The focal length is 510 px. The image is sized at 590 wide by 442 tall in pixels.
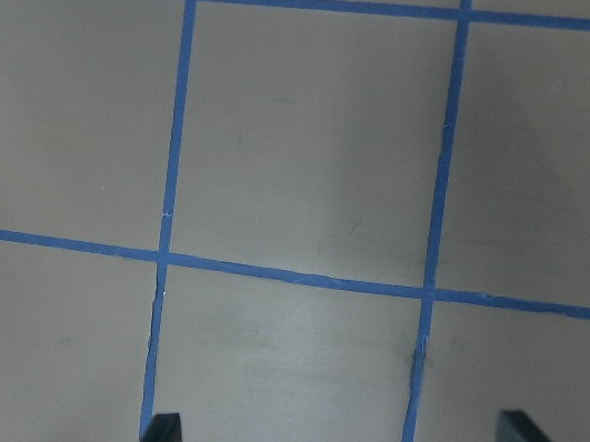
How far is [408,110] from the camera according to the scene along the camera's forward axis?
0.448 meters

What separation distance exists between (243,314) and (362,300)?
10.9 cm

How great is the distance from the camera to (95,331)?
1.588 ft

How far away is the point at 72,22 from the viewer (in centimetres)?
48.1

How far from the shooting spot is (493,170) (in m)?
0.440

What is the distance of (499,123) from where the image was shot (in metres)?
0.439

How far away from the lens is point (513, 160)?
1.439 feet

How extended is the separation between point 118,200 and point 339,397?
0.891 feet

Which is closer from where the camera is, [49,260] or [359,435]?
[359,435]

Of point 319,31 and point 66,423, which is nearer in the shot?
point 319,31

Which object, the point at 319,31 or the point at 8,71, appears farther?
the point at 8,71

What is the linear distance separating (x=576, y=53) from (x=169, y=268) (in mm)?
398

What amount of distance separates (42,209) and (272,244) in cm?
22.3

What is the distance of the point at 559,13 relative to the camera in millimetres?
432

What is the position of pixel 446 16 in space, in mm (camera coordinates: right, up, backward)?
(129, 175, -442)

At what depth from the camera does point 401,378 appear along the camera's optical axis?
0.452 meters

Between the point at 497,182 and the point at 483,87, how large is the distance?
82 millimetres

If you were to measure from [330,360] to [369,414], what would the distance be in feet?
0.196

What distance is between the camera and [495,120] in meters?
0.440

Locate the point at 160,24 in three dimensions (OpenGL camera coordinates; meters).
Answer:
(-0.122, 0.178, -0.472)

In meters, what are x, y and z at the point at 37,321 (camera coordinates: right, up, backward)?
(-0.247, -0.097, -0.491)
